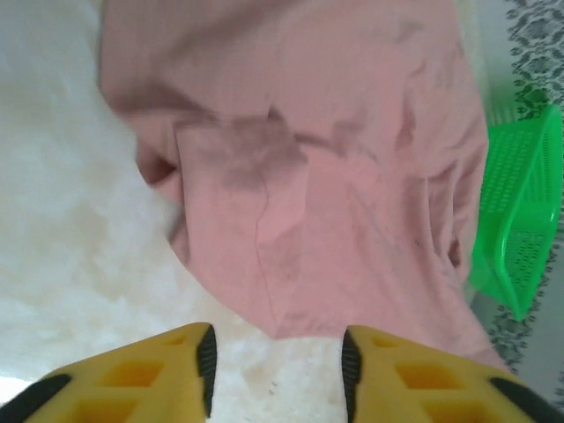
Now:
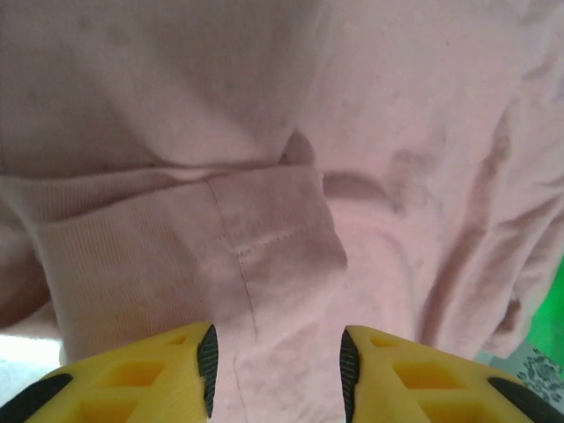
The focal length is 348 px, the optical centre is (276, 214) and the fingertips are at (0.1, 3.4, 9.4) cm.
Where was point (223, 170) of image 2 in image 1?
[227, 120]
